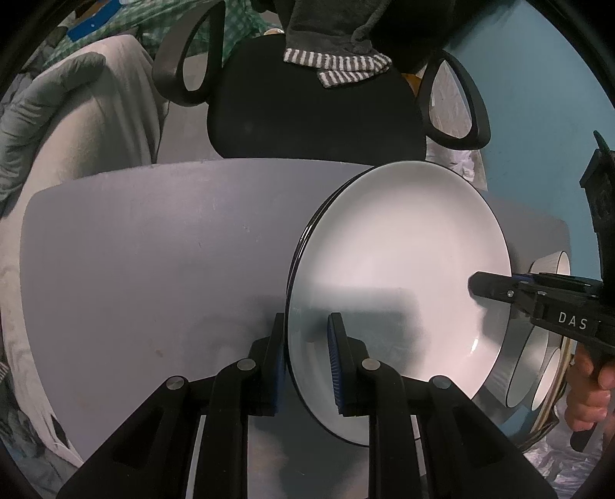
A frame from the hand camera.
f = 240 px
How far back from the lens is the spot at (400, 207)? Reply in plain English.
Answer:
The depth is 5.1 in.
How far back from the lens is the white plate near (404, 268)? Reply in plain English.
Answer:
The depth is 5.5 in.
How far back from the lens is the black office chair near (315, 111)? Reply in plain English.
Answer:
The depth is 15.4 in.
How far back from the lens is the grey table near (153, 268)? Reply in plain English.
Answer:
The depth is 5.3 in.
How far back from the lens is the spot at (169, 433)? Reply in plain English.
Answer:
The depth is 1.7 in.
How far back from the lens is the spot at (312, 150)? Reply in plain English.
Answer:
The depth is 15.5 in.
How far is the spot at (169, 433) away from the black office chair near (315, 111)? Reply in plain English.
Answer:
About 19.1 in apart.
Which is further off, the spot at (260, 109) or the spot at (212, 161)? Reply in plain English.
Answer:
The spot at (260, 109), by depth.
